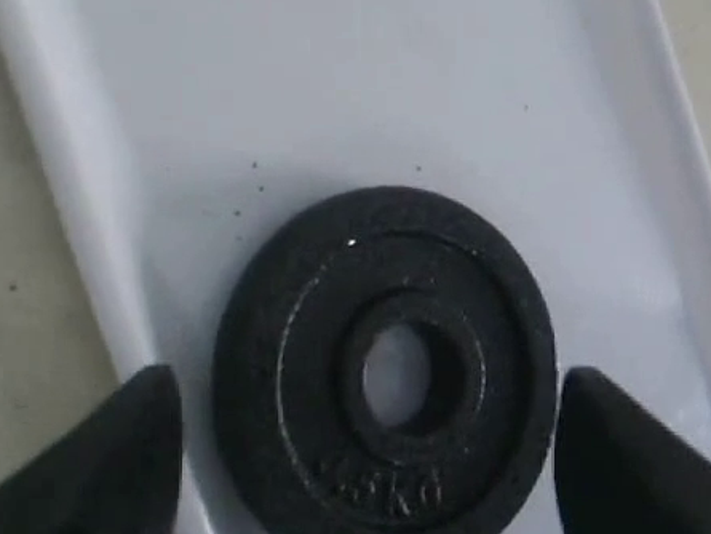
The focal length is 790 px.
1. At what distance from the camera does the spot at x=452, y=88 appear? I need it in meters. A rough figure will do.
0.22 meters
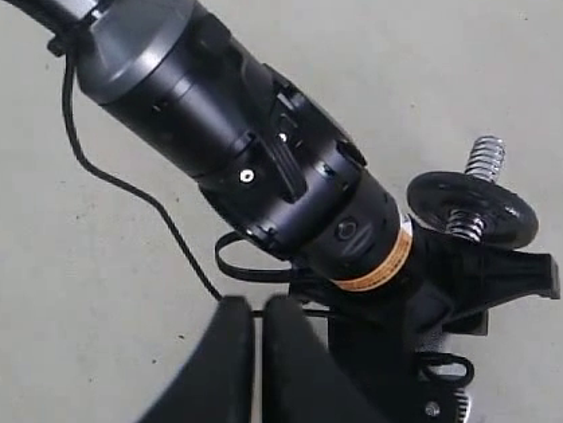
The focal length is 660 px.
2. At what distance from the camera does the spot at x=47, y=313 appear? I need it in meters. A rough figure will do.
0.46 meters
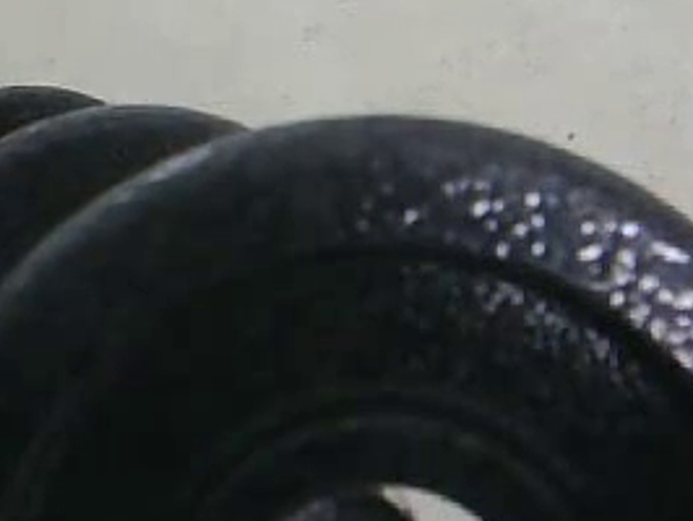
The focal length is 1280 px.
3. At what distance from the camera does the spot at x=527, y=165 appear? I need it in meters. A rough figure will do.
0.11 meters
